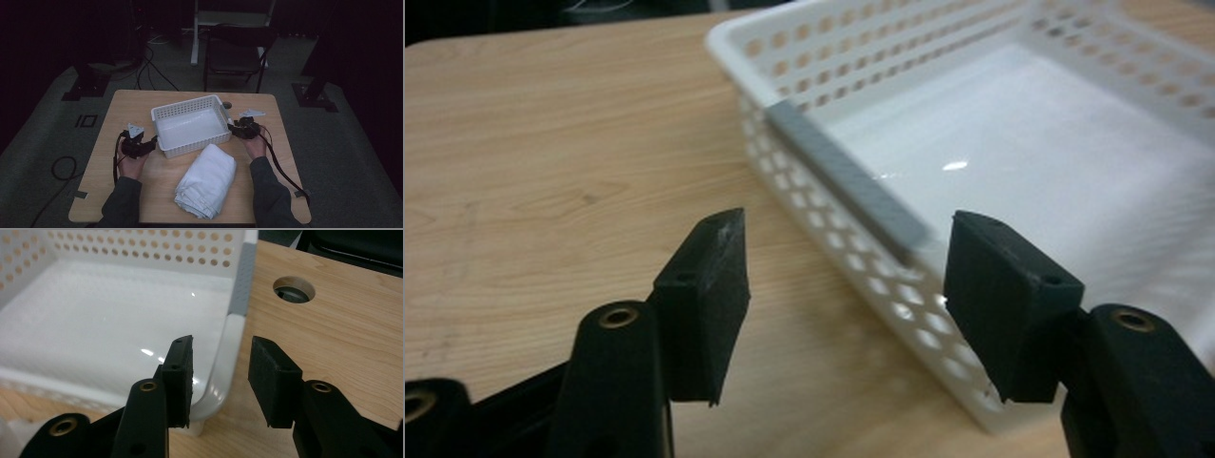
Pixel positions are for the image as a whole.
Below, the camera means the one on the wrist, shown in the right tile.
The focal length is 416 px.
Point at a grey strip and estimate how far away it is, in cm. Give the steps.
Pixel: (849, 180)
Opposite edges: (832, 191), (858, 163)
Size in the image = sqrt((858 - 832)^2 + (191 - 163)^2) = 38 px
Real size ≈ 1.4 cm
Depth = focal length * real size / size in the image = 416 * 1.4 / 38 = 15.3 cm
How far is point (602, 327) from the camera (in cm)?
6.5
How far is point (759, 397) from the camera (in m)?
0.173
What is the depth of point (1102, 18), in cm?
30.7
